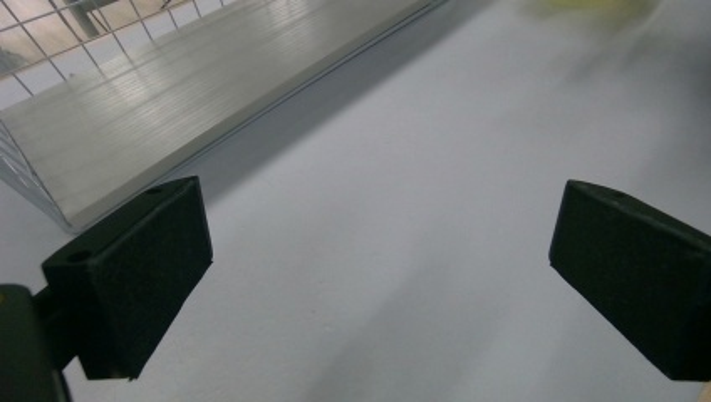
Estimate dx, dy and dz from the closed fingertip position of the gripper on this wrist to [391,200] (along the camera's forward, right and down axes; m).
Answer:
(0.095, 0.010, -0.003)

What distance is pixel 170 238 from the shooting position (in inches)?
3.02

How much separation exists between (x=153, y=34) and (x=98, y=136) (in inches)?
6.88

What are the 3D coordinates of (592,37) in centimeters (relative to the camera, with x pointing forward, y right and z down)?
(29.8, 19.6, -13.5)

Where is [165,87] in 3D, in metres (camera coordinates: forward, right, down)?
(0.271, -0.143, -0.085)

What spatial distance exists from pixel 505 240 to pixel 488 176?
0.04 m

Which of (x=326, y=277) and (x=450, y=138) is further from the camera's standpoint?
(x=450, y=138)

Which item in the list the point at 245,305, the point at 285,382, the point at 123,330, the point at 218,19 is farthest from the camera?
the point at 218,19

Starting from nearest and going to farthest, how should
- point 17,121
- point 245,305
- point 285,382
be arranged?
point 285,382
point 245,305
point 17,121

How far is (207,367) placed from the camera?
0.16m

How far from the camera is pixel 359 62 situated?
29.8cm

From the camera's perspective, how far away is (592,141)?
0.735ft

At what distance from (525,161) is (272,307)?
0.17 metres

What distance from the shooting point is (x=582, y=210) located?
0.270 feet

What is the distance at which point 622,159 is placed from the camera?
213 millimetres

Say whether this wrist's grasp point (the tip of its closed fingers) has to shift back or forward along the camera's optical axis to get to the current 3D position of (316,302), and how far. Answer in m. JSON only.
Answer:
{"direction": "forward", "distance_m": 0.060}

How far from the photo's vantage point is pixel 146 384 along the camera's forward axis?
15.4cm

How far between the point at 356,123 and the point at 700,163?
0.20 metres

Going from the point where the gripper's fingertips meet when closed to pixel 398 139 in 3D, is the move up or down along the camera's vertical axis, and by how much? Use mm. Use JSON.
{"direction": "up", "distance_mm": 42}

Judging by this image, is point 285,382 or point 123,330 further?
point 285,382

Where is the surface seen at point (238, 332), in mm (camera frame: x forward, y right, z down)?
(165, -53, 60)

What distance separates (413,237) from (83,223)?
7.22 inches

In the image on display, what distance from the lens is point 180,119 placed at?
24.4 cm

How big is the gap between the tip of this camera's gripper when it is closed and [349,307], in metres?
0.07

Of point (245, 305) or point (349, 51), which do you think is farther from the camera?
point (349, 51)

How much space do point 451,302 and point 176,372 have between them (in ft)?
0.41

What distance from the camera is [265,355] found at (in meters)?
0.16
